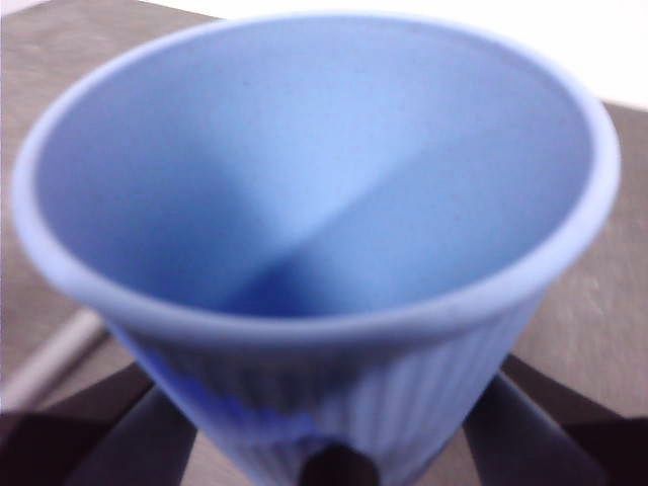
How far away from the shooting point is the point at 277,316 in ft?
0.471

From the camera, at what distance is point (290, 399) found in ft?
0.188

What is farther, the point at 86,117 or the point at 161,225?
the point at 161,225

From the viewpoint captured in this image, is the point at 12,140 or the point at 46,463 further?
the point at 12,140

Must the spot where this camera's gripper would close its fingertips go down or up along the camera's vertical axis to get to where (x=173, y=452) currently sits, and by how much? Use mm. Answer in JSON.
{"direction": "down", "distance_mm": 24}

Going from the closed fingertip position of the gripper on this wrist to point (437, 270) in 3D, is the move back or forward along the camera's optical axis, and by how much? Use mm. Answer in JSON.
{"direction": "back", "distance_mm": 19}

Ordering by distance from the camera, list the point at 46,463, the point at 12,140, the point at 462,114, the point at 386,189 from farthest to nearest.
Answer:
the point at 12,140
the point at 386,189
the point at 462,114
the point at 46,463

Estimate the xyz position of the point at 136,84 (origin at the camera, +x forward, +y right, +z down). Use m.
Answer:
(0.086, -0.037, -0.030)

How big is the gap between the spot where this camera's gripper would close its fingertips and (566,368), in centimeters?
25.4

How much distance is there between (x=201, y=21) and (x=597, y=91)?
22.52 inches

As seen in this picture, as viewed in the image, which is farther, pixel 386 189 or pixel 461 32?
pixel 386 189

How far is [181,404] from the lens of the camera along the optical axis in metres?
0.072

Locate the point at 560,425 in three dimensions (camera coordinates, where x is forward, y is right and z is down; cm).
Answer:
(9.1, 4.5, 3.7)

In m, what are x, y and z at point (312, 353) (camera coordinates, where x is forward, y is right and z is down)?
(0.048, -0.002, 0.012)

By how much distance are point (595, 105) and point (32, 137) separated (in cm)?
8.3

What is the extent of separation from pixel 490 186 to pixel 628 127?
583 mm

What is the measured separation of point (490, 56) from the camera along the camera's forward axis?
8.5 cm

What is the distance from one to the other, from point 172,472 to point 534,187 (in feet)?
0.331

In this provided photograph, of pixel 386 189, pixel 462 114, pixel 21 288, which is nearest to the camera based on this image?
pixel 462 114

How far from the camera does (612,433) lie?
0.079 meters

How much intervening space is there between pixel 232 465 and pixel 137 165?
22.4 cm

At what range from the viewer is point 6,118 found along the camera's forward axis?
0.494m

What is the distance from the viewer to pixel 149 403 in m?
0.101

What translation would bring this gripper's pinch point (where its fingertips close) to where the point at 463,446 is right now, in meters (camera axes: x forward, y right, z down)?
(0.143, 0.079, 0.097)

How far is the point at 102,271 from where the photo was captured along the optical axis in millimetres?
80

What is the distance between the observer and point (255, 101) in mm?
104

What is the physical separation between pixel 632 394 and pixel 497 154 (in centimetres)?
29.9
